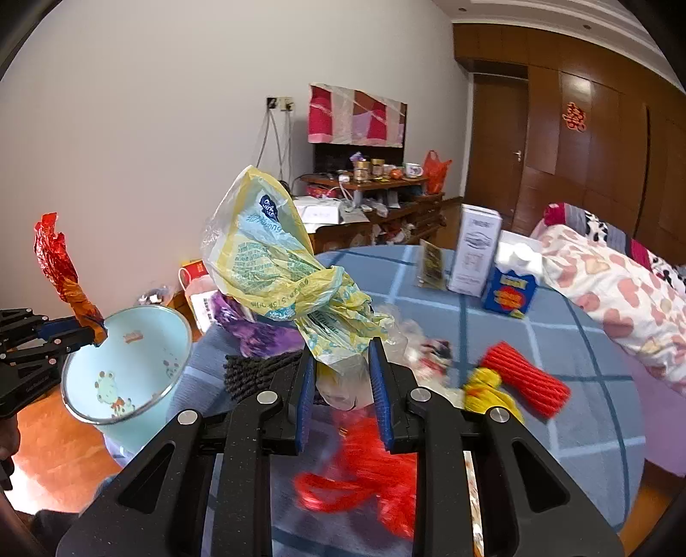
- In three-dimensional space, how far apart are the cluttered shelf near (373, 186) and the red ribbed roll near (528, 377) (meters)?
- The straight-line distance between the cluttered shelf near (373, 186) and the red ribbed roll near (528, 377) is 1.321 meters.
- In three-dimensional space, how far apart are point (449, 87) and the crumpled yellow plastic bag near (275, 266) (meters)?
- The straight-line distance between point (449, 87) and the crumpled yellow plastic bag near (275, 266) is 3.613 meters.
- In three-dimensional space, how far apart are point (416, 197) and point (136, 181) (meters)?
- The straight-line distance between point (416, 197) and point (136, 181) is 1.804 meters.
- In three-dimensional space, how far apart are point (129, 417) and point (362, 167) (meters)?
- The straight-line distance between point (129, 417) and point (362, 167) is 1.442 meters.
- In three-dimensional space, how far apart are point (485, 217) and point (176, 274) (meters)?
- The straight-line distance between point (485, 217) and point (176, 274) is 1.436 meters.
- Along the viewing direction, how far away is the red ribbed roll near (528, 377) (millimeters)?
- Along the camera's viewing axis, the red ribbed roll near (528, 377) is 206 millimeters out.
